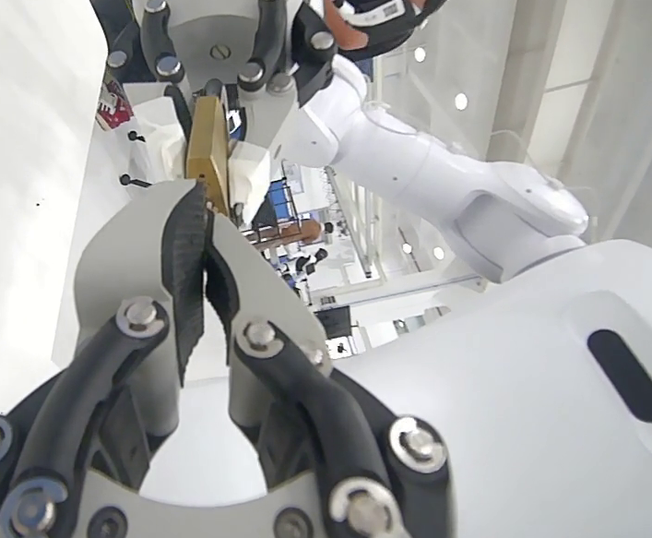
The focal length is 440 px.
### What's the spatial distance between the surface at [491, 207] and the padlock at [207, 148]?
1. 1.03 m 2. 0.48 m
2

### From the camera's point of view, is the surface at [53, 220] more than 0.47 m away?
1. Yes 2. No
2

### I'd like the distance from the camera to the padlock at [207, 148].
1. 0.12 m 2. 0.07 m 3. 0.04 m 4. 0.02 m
1

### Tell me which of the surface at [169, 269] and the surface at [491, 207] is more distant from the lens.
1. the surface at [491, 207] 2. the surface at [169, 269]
1

